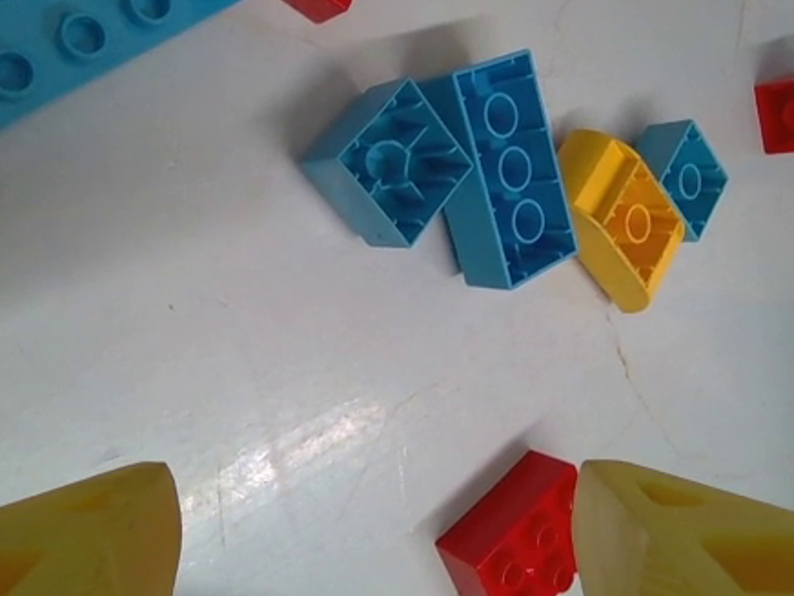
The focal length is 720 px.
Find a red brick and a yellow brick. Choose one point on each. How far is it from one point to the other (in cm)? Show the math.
Red brick: pixel (514, 544), depth ≈ 21.2 cm
Yellow brick: pixel (621, 219), depth ≈ 23.6 cm
Difference in the image plane ≈ 10.5 cm
Depth difference = 23.6 - 21.2 = 2.4 cm
Straight-line distance = √(difference in the image plane² + depth difference²) = √(10.5² + 2.4²) = 10.8 cm
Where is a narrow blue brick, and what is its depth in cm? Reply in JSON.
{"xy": [508, 170], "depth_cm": 21.3}
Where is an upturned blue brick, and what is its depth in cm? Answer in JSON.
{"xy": [390, 161], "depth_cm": 19.7}
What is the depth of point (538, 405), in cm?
24.4
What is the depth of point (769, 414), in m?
0.33
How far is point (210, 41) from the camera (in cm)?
17.9
